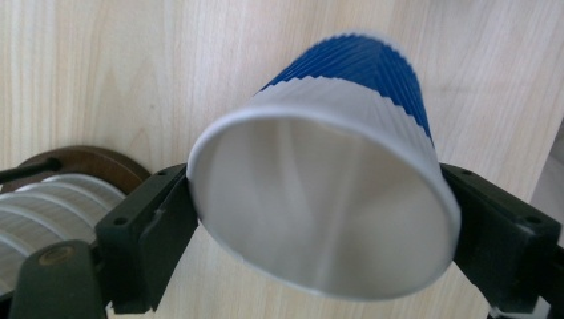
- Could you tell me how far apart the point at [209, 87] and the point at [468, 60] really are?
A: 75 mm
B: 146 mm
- B
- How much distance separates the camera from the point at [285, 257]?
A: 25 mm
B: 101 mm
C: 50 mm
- B
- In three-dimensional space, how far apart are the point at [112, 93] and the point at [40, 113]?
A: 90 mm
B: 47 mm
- B
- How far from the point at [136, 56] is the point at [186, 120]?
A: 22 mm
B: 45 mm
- B
